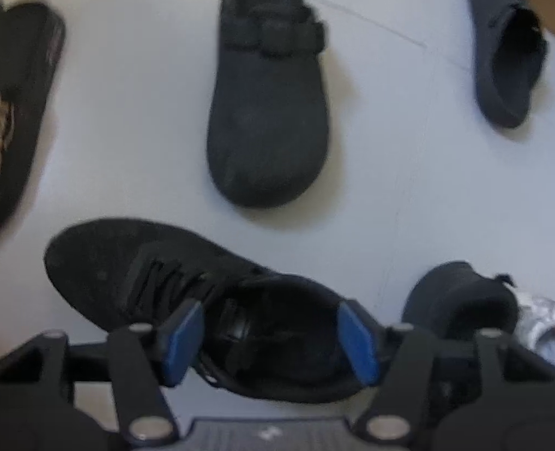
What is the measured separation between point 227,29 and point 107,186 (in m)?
0.199

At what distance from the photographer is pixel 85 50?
0.407 m

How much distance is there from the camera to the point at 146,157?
408 mm

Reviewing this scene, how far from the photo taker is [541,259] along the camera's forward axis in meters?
0.499

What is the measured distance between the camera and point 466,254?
1.544ft

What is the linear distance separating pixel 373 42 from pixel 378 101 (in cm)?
8.8

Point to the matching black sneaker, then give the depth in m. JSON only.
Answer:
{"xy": [459, 298], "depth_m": 0.343}

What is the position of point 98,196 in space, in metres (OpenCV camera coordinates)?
(-0.185, -0.030, 0.393)

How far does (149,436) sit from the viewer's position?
0.194 ft

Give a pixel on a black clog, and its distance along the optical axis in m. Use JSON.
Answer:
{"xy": [268, 91], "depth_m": 0.363}

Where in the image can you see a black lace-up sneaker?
(164, 271)

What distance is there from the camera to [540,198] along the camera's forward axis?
51.2 cm

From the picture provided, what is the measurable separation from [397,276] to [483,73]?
291 millimetres

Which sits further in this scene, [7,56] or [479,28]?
[479,28]

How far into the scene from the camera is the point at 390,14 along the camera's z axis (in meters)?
0.499

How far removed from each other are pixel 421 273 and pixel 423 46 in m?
0.310

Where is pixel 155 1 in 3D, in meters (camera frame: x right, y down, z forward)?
(-0.150, -0.275, 0.432)

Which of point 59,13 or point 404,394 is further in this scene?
point 59,13

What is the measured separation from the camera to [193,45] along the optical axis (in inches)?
17.11

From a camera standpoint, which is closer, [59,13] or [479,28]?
[59,13]
